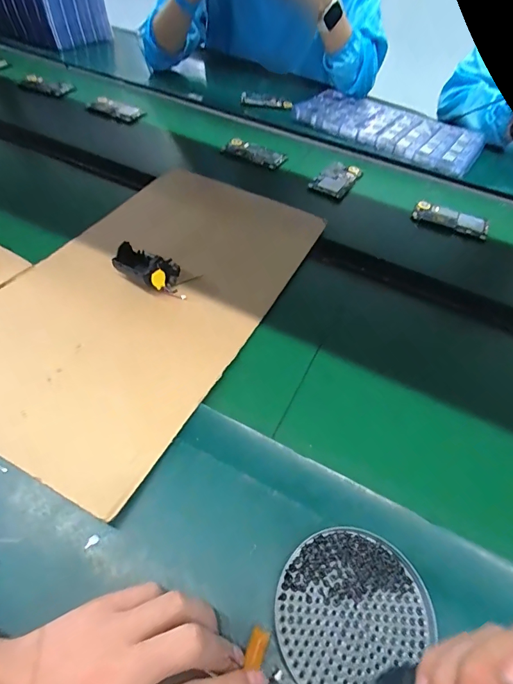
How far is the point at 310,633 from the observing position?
0.277 meters

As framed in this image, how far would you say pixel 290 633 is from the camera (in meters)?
0.276

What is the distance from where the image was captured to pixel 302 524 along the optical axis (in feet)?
1.091

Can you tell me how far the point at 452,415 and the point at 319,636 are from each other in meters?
0.262

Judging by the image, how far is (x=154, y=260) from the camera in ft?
1.503

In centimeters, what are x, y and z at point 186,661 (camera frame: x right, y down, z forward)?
(-4.0, 18.2, 21.8)

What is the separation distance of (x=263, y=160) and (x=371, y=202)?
0.214 m

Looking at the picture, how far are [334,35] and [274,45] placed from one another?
202 millimetres

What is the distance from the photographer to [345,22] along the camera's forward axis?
77.5 centimetres

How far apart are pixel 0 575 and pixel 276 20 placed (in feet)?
3.641

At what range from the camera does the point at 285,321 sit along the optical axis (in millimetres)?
491

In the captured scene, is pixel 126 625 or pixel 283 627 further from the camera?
pixel 283 627

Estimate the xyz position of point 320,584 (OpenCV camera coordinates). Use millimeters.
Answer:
(49, 187, 295)

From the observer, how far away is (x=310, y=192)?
2.243 ft

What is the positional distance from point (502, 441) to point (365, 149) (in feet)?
2.056

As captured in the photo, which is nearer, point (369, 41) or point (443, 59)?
point (369, 41)

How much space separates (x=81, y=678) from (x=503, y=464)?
404mm

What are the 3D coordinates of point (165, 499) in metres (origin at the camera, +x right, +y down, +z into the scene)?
(-0.080, 0.140, 0.339)

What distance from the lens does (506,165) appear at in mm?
874

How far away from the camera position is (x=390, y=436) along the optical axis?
0.430 metres

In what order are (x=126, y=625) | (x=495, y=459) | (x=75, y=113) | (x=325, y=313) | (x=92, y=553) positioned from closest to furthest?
1. (x=126, y=625)
2. (x=92, y=553)
3. (x=495, y=459)
4. (x=325, y=313)
5. (x=75, y=113)

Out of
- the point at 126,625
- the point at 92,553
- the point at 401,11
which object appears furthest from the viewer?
the point at 401,11

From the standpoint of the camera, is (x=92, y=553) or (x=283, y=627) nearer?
(x=283, y=627)
